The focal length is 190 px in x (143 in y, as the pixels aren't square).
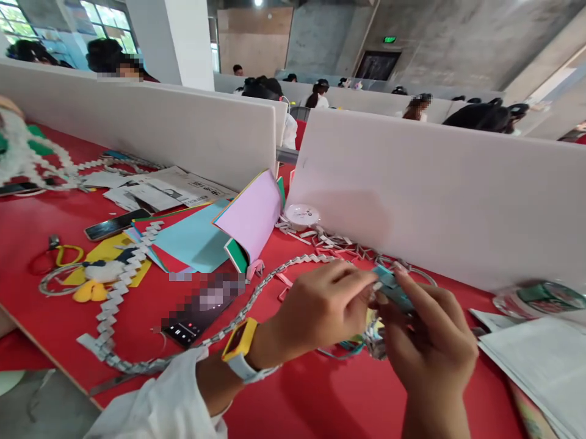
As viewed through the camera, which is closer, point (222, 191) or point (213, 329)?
point (213, 329)

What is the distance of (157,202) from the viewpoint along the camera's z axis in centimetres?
54.6

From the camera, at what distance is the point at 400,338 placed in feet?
0.593

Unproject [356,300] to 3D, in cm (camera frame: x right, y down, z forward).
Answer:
(5.9, 10.2, 19.0)

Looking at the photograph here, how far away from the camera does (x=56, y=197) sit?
547 millimetres

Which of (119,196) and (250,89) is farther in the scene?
(250,89)

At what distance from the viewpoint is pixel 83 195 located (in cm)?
57.0

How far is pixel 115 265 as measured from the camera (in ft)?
1.175

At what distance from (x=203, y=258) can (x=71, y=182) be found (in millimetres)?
573

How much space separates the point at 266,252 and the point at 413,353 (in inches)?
14.78

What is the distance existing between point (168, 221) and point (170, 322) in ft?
1.085

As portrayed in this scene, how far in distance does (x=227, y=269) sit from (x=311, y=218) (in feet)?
0.907

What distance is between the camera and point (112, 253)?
422 millimetres

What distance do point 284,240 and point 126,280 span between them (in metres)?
0.386

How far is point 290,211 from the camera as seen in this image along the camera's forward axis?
52.8cm

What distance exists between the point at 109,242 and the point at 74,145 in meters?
0.941

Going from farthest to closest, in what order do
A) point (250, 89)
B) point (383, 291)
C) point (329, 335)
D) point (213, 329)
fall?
point (250, 89) > point (213, 329) > point (383, 291) > point (329, 335)

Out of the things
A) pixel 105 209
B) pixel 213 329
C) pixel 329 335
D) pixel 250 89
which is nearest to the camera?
pixel 329 335

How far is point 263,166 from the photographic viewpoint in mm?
537

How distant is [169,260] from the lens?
1.371 ft

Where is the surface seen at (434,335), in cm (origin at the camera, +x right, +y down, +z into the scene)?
(11.2, 12.4, 17.0)

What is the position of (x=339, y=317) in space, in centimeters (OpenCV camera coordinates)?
(3.7, 10.7, 16.3)
